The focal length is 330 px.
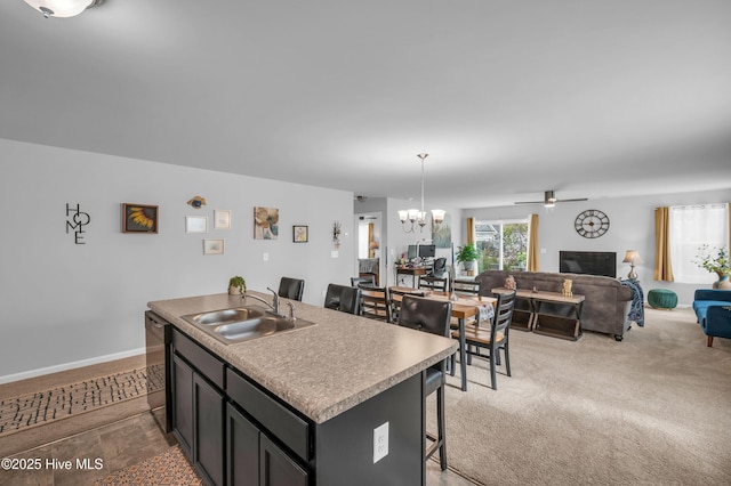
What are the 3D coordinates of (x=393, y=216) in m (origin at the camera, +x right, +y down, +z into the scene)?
(0.64, -0.62, 7.57)

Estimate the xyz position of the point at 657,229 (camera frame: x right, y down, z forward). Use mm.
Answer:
(6246, -281, 7043)

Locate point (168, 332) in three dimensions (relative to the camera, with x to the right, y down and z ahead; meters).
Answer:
(-1.29, 0.59, 2.16)

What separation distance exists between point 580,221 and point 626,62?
294 inches

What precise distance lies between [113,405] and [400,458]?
270 cm

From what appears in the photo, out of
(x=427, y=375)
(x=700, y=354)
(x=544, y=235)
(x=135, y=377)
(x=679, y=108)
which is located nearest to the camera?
(x=427, y=375)

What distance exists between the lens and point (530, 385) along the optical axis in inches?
123

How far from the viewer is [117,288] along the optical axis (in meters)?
3.74

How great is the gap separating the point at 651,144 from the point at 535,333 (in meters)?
2.85

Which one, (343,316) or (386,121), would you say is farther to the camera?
(386,121)

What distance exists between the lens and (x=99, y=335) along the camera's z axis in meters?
3.64

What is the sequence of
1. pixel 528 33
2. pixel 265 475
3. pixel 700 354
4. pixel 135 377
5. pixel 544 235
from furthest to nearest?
pixel 544 235, pixel 700 354, pixel 135 377, pixel 528 33, pixel 265 475

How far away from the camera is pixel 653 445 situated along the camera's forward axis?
87.0 inches

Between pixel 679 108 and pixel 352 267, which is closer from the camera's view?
pixel 679 108

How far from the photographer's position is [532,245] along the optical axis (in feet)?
28.8

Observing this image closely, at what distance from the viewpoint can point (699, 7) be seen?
137cm

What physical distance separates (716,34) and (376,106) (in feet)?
5.84

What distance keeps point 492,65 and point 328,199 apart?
174 inches

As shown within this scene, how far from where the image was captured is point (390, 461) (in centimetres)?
130

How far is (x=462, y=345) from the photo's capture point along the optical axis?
296 centimetres

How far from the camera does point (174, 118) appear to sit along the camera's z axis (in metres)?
2.59

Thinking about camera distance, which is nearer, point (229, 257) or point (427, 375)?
point (427, 375)

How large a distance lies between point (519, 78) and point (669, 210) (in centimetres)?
740
